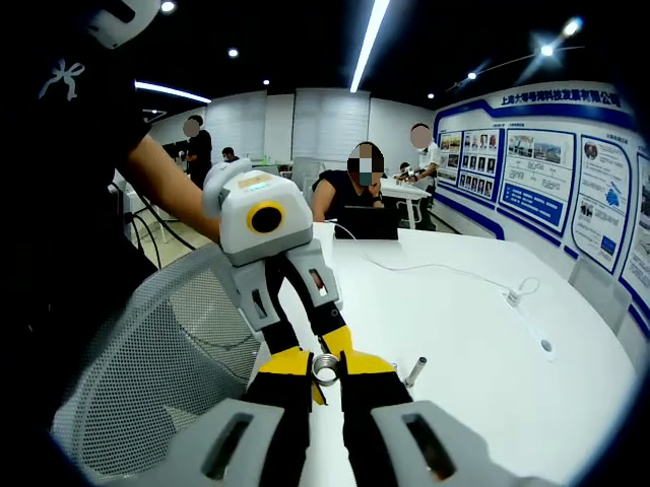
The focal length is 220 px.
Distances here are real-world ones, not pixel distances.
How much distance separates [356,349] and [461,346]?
0.634 ft

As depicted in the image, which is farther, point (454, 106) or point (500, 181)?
point (454, 106)

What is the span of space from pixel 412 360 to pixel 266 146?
4931mm

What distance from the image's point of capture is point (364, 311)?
39.1 centimetres

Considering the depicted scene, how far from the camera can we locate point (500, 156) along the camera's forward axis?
1966 mm

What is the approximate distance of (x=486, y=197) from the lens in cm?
240.3

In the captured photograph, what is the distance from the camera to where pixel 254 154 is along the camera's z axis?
4308mm

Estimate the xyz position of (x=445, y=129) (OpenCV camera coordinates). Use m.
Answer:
(2.370, -2.487, 3.359)

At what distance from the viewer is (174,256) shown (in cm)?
207.0

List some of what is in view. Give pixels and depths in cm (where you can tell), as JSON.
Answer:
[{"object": "ring", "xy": [325, 368]}, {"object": "pin", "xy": [415, 370], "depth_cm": 22.6}]

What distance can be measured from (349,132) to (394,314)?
464.4 centimetres

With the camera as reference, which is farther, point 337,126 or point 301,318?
point 337,126

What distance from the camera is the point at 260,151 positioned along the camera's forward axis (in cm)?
428.9

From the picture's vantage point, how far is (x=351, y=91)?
11.744 ft

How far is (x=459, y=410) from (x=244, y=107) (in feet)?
18.136

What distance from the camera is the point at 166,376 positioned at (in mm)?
170

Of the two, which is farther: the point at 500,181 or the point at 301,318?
the point at 500,181

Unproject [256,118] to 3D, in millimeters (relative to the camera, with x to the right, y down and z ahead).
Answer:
(-1643, -3019, 3959)
